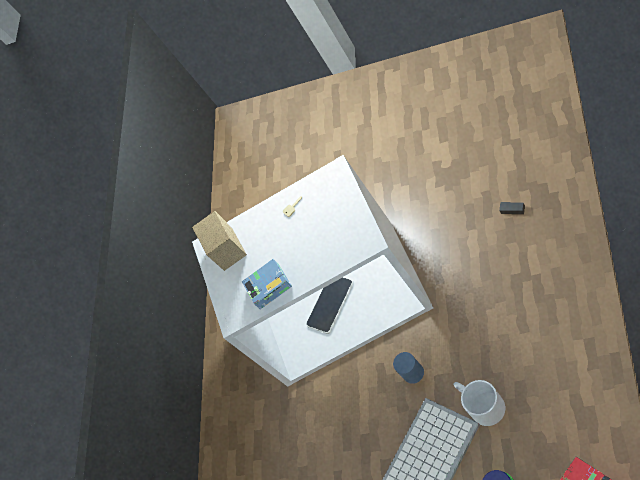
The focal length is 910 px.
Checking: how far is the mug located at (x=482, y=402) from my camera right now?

1.89 m

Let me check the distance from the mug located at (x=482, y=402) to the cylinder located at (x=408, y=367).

0.17 m

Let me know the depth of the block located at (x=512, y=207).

2.05 m

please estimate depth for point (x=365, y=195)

1.92 m

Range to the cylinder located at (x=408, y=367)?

1.92 m

